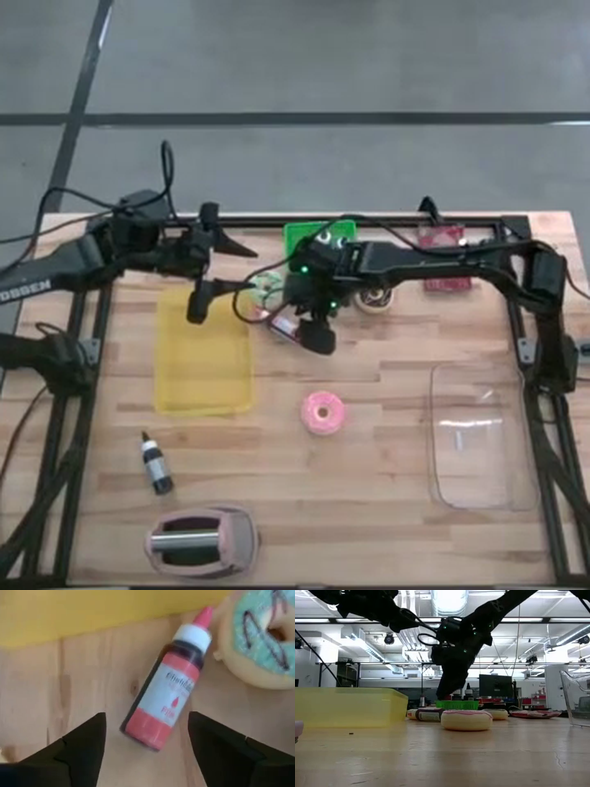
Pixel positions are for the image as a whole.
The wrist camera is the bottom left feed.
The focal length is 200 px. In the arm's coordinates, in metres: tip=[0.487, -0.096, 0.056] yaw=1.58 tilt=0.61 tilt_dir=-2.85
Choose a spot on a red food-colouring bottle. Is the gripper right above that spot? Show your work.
Red food-colouring bottle: at (167, 700)
Spot straight below the gripper: (155, 723)
Gap right in the picture ~ 0.009 m
Gap up in the picture ~ 0.016 m
Picture right, in the arm's axes = (cos(yaw), sin(yaw)) = (cos(1.58), sin(1.58)) = (-0.009, 1.000)
Picture up, in the arm's axes = (-sin(yaw), cos(yaw)) = (-1.000, -0.009)
Move = gap right * picture right + gap up * picture up = 0.009 * (-0.009, 1.000) + 0.016 * (-1.000, -0.009) = (-0.016, 0.009) m
Target = tip + move = (0.487, -0.096) + (-0.016, 0.009) = (0.471, -0.087) m
Distance to move = sqrt((-0.016)**2 + 0.009**2) = 0.018 m
Lined up (within 0.02 m)? 0.018 < 0.02, so yes
